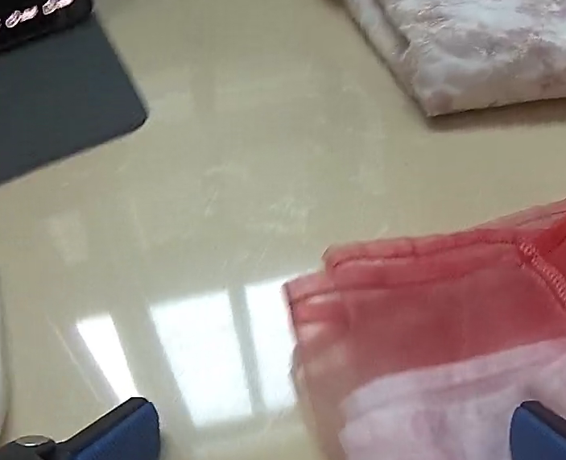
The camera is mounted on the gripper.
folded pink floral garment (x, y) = (546, 6)
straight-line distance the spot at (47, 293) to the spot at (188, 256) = 2.0 inches
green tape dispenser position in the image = can't see any green tape dispenser
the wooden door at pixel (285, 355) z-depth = not in view
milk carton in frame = false
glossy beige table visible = true
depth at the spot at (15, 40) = 11.8 inches
